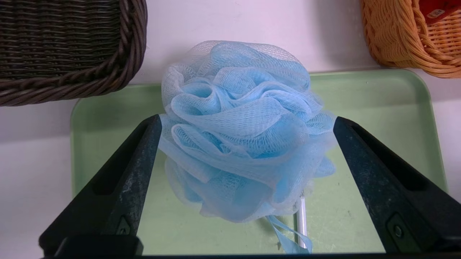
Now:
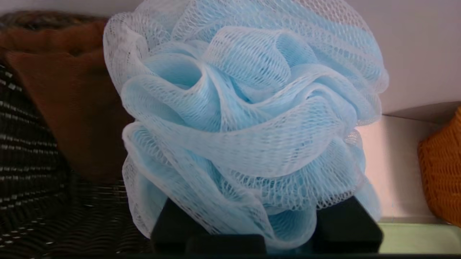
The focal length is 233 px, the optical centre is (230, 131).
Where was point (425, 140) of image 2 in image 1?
out of view
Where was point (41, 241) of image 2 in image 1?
out of view
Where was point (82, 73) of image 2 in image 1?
out of view
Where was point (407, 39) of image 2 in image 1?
out of view
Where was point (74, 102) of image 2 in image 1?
out of view
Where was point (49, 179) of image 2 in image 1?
out of view
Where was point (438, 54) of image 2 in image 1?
out of view
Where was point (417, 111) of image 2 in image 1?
out of view
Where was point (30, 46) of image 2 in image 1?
out of view
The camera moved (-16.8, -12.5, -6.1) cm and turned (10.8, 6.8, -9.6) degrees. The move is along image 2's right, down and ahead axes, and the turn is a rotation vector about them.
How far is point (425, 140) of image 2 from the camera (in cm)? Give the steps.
In image 1: out of view, so can't triangulate
Depth ≈ 37.1 cm
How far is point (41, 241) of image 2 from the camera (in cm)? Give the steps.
In image 1: out of view, so can't triangulate
Depth ≈ 17.7 cm
